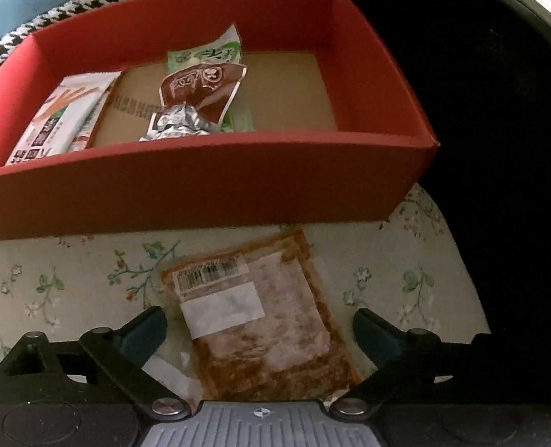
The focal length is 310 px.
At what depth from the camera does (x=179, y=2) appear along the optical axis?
0.20 m

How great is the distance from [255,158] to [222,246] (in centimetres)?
6.5

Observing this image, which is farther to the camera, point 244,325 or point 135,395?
point 244,325

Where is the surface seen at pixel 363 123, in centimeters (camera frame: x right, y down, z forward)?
(5.4, -6.2, 18.1)

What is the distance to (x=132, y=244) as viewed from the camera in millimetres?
166

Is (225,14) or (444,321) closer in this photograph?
(444,321)

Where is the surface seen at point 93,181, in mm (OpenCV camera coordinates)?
(-81, -20, 122)

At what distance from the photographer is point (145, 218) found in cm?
15.7

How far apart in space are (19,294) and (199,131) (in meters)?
0.15

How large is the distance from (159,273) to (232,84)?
0.12m

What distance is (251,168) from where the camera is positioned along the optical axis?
126mm

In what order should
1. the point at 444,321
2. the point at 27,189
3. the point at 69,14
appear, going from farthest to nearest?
the point at 69,14
the point at 444,321
the point at 27,189

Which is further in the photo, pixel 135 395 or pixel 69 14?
pixel 69 14

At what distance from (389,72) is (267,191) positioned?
93 millimetres

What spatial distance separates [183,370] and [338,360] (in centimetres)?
7.9

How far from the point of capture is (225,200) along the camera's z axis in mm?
148

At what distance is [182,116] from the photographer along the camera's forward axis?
0.16m

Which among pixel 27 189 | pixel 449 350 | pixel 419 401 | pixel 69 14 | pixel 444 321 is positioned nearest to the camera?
pixel 419 401

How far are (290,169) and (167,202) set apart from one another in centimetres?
6.2

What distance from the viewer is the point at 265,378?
0.463 ft

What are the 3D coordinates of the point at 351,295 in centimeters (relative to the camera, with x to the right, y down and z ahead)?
(4.1, 3.9, 16.1)

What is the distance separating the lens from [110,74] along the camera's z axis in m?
0.21

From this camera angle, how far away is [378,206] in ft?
0.53
